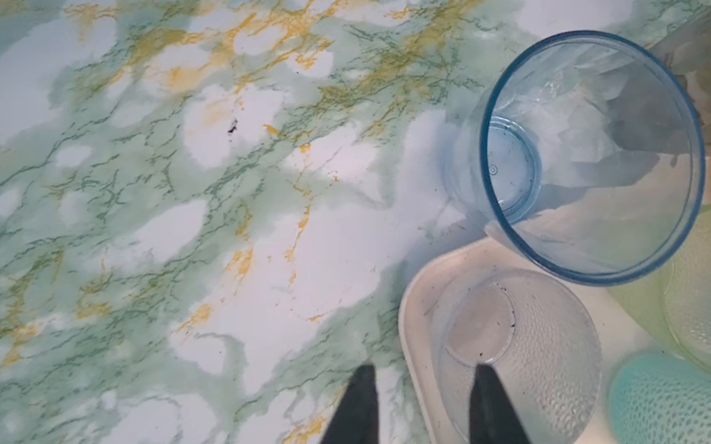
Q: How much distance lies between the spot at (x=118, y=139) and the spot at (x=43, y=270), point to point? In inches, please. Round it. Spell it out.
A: Three inches.
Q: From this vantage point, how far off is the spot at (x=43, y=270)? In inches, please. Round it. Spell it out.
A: Twelve inches.
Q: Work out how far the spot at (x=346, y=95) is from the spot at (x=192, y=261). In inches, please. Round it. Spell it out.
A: Five inches.
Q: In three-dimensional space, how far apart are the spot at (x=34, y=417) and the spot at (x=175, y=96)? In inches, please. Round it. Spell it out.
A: Seven inches.
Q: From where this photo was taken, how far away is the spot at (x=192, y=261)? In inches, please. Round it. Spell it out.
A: Twelve inches.
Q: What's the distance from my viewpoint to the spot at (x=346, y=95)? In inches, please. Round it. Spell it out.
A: Twelve inches.
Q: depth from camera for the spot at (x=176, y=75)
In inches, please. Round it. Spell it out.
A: Twelve inches.
